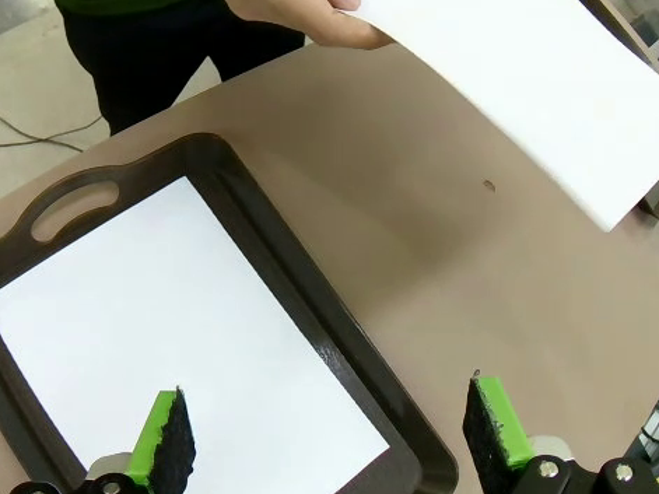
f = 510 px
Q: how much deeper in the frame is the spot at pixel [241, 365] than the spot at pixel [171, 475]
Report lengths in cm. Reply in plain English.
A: The depth of the spot at pixel [241, 365] exceeds that of the spot at pixel [171, 475] by 28.0 centimeters.
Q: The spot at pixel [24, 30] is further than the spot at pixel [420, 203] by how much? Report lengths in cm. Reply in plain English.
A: The extra depth of the spot at pixel [24, 30] over the spot at pixel [420, 203] is 83.0 centimeters.
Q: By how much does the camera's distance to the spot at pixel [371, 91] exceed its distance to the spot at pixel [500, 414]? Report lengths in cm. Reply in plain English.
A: The depth of the spot at pixel [371, 91] minus the depth of the spot at pixel [500, 414] comes out to 40.3 centimeters.
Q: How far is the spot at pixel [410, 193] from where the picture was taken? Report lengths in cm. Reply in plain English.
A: The depth at the spot at pixel [410, 193] is 50.5 centimeters.
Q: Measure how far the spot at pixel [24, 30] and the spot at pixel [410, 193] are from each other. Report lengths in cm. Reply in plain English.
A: The estimated distance from the spot at pixel [410, 193] to the spot at pixel [24, 30] is 150.4 centimeters.
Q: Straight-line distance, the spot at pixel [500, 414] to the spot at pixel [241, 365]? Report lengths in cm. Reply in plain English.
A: The distance of the spot at pixel [500, 414] from the spot at pixel [241, 365] is about 30.0 centimeters.
